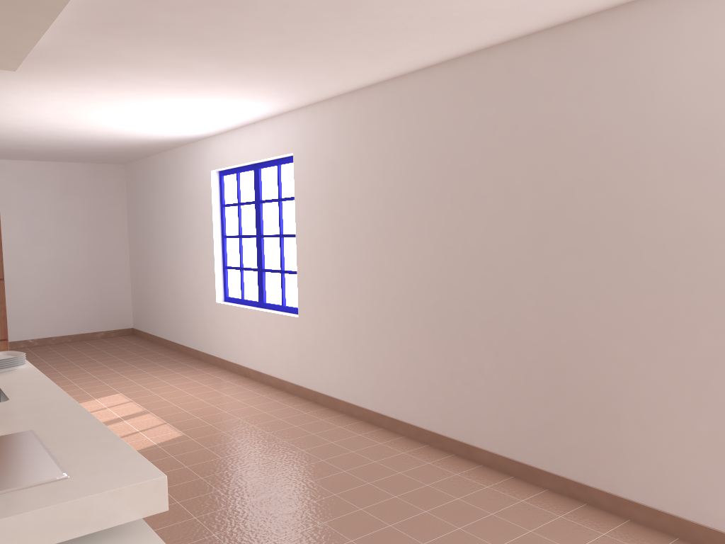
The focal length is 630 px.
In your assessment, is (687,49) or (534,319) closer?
(687,49)

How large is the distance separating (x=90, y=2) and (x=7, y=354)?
184cm

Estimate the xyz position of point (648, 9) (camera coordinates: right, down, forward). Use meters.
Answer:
(1.31, -1.21, 2.89)

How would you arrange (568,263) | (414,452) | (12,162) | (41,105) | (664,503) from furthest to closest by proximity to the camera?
(12,162) → (41,105) → (414,452) → (568,263) → (664,503)

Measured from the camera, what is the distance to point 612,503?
125 inches

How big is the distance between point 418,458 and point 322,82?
2619 millimetres

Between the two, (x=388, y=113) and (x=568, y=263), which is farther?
(x=388, y=113)

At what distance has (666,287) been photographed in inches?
114

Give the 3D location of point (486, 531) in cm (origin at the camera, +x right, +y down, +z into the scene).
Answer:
(60, 125, 302)

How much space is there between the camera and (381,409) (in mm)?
4661

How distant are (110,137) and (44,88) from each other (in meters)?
2.32

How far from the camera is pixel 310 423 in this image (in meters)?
4.80

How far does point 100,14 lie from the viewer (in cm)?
293

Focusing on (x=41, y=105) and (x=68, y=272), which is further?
(x=68, y=272)

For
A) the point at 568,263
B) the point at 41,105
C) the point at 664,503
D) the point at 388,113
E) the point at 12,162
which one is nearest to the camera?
the point at 664,503

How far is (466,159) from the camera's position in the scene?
3.83m

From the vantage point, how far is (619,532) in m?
2.98

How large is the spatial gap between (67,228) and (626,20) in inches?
310

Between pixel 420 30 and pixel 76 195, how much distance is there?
274 inches

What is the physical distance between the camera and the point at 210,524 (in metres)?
3.17

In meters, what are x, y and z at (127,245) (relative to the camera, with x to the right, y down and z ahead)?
(-3.46, -0.39, 9.22)

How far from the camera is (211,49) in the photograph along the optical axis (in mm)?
3540

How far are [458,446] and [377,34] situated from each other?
2.54m
